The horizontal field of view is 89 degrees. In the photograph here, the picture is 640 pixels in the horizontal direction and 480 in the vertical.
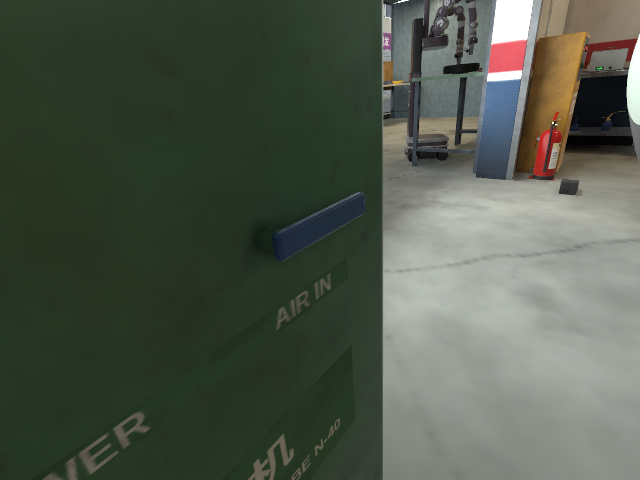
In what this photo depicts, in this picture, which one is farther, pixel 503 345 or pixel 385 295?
pixel 385 295

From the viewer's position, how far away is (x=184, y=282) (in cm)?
15.4

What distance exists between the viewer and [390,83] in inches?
278.71

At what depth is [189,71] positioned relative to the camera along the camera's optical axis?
0.136 meters

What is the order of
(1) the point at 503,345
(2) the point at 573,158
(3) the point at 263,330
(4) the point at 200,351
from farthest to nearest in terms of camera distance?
(2) the point at 573,158
(1) the point at 503,345
(3) the point at 263,330
(4) the point at 200,351

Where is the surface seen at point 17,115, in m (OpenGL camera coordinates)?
(-0.091, 0.038, -0.099)

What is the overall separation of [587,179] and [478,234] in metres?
1.515

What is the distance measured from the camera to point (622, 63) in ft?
10.235

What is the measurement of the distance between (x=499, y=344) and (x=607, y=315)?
45.2 centimetres

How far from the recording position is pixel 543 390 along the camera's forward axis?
930mm

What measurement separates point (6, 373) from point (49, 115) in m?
0.087

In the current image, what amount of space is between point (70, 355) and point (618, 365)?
1355 millimetres

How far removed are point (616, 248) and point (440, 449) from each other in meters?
1.490

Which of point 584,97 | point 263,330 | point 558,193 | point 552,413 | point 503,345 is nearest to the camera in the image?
point 263,330

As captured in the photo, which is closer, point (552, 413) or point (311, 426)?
point (311, 426)

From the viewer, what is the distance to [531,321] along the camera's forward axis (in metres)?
1.190

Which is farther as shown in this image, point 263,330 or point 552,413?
point 552,413

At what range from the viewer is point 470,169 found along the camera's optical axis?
126.00 inches

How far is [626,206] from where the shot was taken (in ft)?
6.797

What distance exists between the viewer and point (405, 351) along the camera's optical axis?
1.106 meters

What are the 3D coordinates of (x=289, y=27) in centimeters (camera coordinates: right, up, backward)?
(-1.6, 11.1, -17.1)

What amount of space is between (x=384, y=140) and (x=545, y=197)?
3259 mm

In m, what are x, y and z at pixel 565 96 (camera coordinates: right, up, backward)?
(1.925, 1.125, -2.574)
